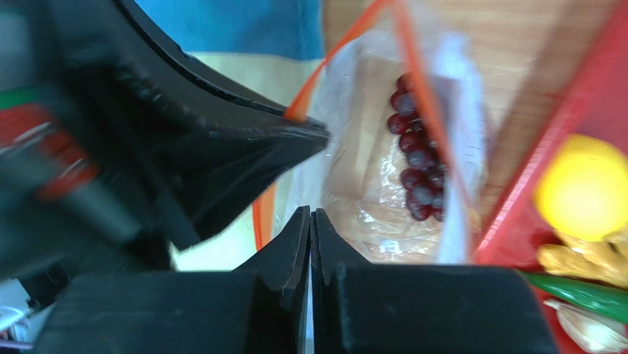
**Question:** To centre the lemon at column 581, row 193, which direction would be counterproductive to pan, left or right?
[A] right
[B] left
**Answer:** [B]

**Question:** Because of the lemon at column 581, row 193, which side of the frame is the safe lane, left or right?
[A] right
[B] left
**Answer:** [B]

